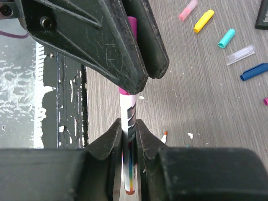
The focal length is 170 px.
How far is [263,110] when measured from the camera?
0.24m

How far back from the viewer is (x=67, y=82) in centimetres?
36.4

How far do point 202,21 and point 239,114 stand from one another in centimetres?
16.8

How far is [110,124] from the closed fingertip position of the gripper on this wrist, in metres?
0.17

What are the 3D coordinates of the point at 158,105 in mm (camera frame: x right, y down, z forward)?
(48, 6, 294)

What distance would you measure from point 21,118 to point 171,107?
0.34 metres

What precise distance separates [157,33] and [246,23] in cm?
27.4

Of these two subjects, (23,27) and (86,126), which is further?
(86,126)

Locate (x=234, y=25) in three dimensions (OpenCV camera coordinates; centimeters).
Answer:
(17.5, -13.1, 27.7)

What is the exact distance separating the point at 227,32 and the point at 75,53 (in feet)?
0.90

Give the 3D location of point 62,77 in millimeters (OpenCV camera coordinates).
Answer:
(-156, -56, 369)

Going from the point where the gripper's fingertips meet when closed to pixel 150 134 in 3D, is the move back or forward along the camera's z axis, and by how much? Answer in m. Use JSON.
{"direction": "back", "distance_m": 0.047}

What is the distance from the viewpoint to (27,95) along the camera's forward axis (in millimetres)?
390

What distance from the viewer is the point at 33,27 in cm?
9.7

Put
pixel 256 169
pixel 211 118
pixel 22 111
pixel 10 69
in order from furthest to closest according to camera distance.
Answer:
pixel 10 69 > pixel 22 111 > pixel 211 118 > pixel 256 169

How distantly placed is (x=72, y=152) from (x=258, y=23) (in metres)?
0.34

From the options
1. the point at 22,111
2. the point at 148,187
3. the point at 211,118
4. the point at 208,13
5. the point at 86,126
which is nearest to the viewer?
the point at 148,187

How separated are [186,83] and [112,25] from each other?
23.6 centimetres

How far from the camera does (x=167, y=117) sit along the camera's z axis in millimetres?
285

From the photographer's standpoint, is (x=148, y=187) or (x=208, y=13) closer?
(x=148, y=187)

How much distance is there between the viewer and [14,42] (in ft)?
1.43

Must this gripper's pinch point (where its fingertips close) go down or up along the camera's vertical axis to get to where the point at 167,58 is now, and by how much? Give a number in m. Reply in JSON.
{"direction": "up", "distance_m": 0.041}

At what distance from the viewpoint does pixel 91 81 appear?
0.35 metres

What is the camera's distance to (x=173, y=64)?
298 millimetres

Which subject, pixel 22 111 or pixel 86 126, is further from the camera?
pixel 22 111

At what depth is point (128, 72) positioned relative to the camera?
8.0 centimetres

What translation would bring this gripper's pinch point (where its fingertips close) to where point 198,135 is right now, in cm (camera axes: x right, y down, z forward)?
(11.1, 3.6, 11.6)
